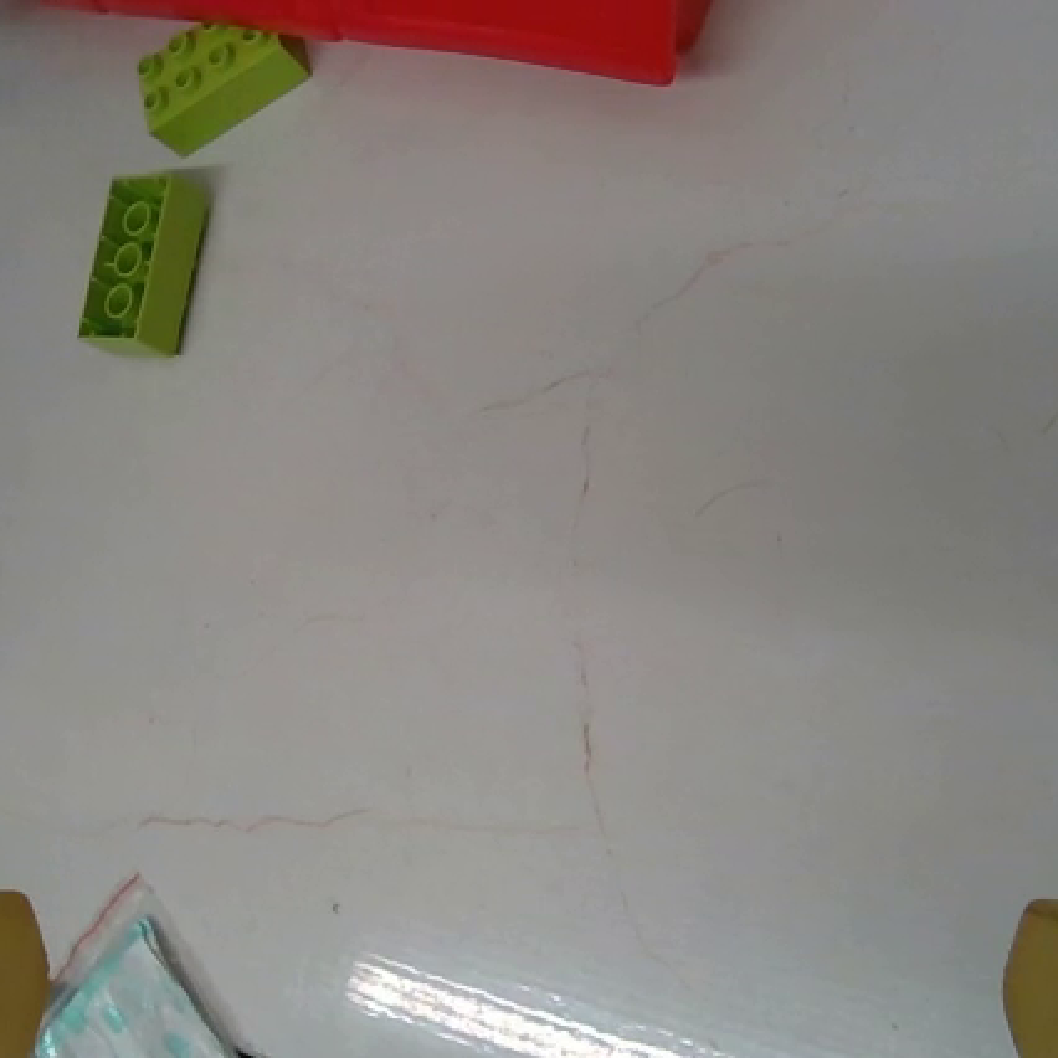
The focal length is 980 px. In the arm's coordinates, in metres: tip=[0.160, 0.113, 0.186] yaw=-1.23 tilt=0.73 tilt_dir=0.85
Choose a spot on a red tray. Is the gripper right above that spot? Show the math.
Red tray: at (619, 50)
Where the gripper would land: (799, 822)
Error right in the image ≈ -0.034 m
Error up in the image ≈ 0.207 m
Image right, in the arm's axes = (cos(yaw), sin(yaw)) = (cos(-1.23), sin(-1.23)) = (0.334, -0.942)
Image up, in the arm's axes = (-sin(yaw), cos(yaw)) = (0.942, 0.334)
Move = error right · image right + error up · image up = -0.034 · (0.334, -0.942) + 0.207 · (0.942, 0.334) = (0.184, 0.101) m
Goal = tip + move = (0.160, 0.113) + (0.184, 0.101) = (0.344, 0.214) m
Length of the move = √(0.184² + 0.101²) = 0.210 m
Lined up (within 0.02 m)? 0.210 ≥ 0.02, so no
